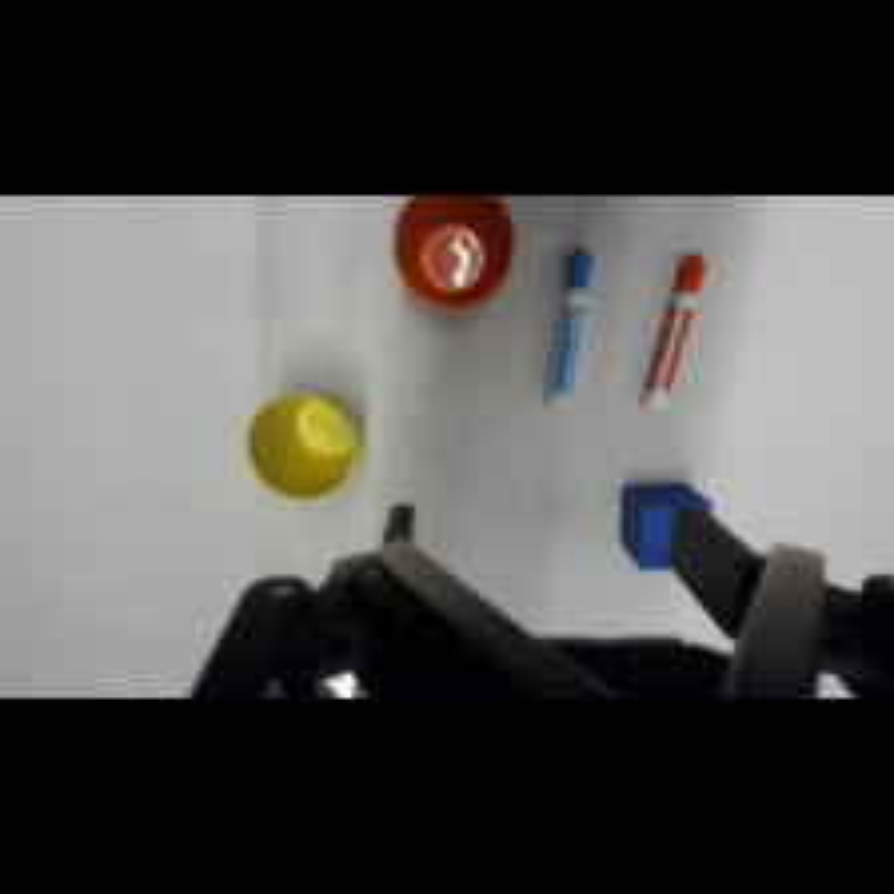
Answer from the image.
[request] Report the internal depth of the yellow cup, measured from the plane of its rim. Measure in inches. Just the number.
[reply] 2.8
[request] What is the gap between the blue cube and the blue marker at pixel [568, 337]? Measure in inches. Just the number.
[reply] 3.5
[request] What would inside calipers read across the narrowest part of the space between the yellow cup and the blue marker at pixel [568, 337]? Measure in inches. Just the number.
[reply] 6.1
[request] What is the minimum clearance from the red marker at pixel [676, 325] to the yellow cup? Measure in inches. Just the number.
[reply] 9.0
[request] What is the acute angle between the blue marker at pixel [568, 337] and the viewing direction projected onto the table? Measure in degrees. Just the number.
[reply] 1
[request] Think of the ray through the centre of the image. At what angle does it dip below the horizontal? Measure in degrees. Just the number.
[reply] 76
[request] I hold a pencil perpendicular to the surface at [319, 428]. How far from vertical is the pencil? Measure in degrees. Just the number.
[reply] 1
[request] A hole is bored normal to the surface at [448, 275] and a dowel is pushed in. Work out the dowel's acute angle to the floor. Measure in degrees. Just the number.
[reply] 88
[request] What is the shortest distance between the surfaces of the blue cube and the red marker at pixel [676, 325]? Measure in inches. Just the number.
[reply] 2.6
